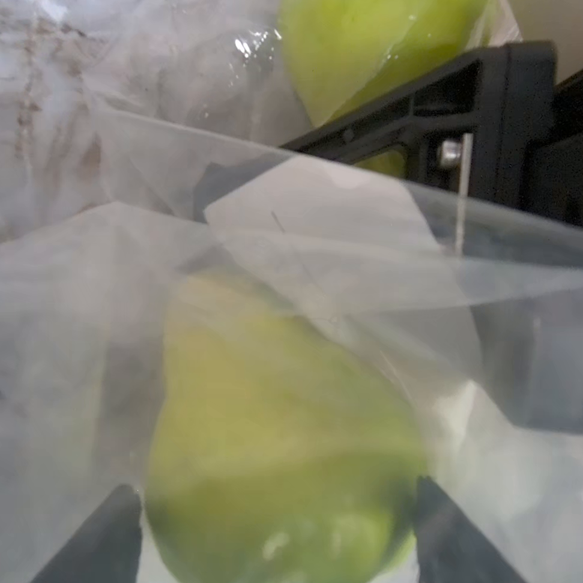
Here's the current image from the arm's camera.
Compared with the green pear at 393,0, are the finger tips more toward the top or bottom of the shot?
bottom
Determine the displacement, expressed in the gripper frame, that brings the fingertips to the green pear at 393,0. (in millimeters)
31 right, 100 up, 64 forward
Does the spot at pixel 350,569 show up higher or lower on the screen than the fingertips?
lower
